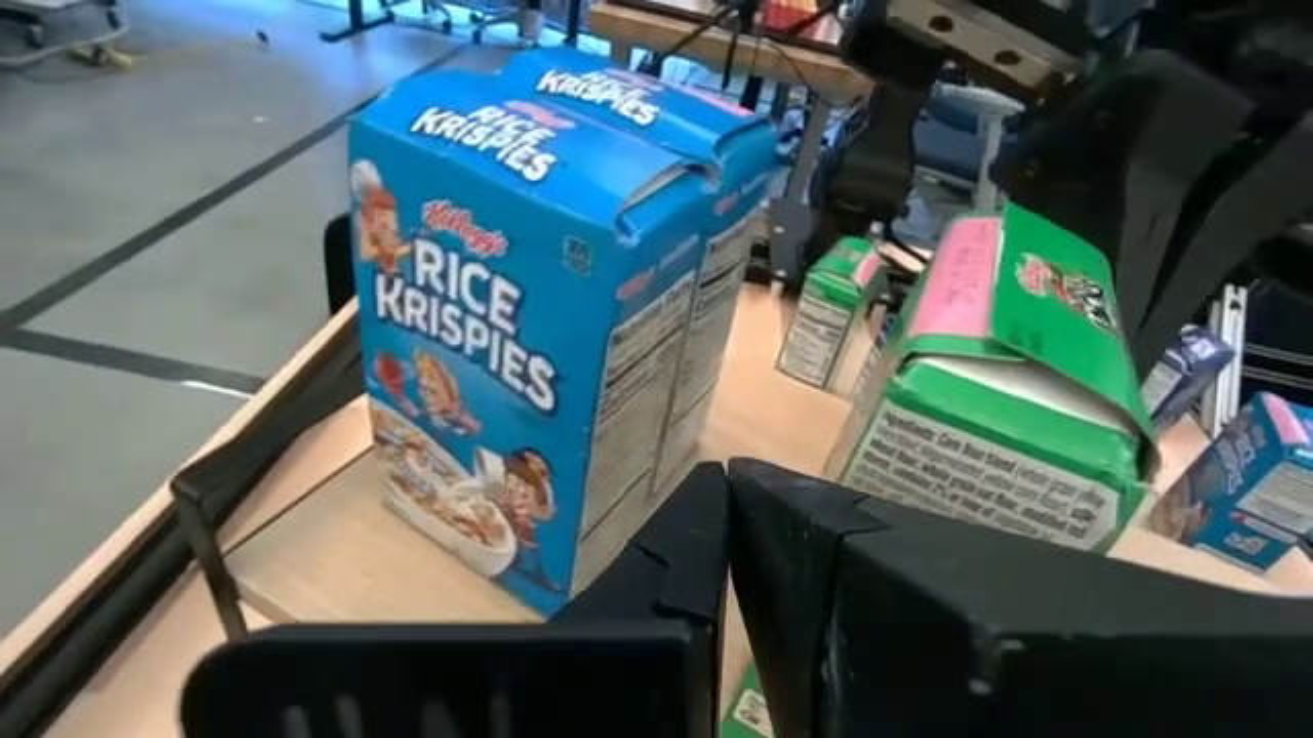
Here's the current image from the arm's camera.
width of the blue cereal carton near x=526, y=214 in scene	79 mm
